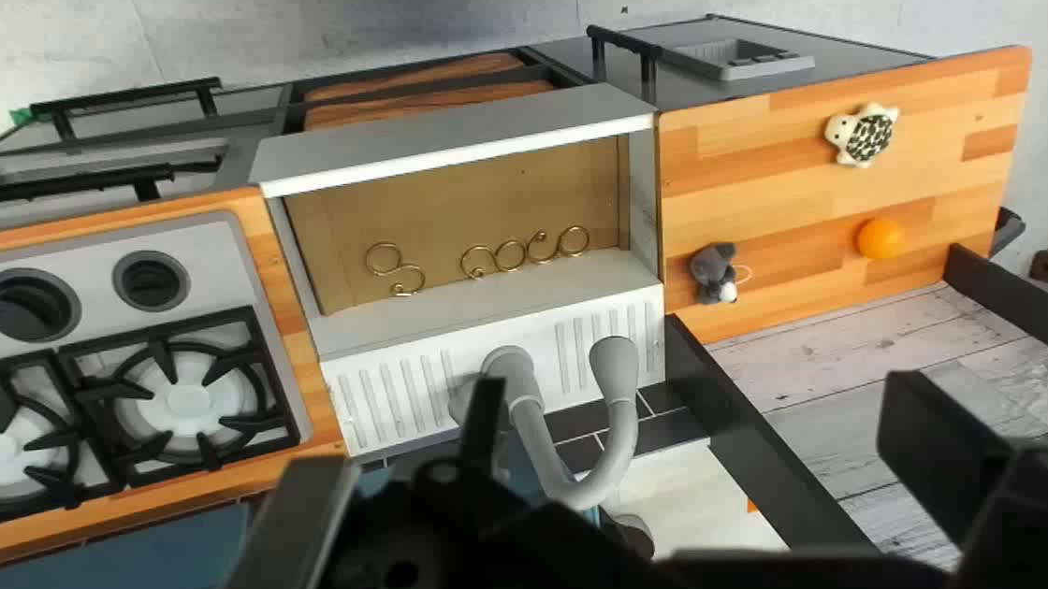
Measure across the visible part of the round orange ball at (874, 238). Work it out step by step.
Physical size ≈ 4.9 cm
Opposite edges: (855, 241), (904, 235)
Size in the image = √((904 - 855)² + (241 - 235)²) = 49 px
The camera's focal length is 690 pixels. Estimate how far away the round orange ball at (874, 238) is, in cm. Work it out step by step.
Distance = focal length · physical size / size in the image = 690 · 4.9 / 49 = 69.0 cm
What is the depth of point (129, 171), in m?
0.545
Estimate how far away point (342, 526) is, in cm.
10.0
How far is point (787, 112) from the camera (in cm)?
61.6
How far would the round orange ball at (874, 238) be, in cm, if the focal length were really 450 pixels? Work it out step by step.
Distance = focal length · physical size / size in the image = 450 · 4.9 / 49 = 45.0 cm
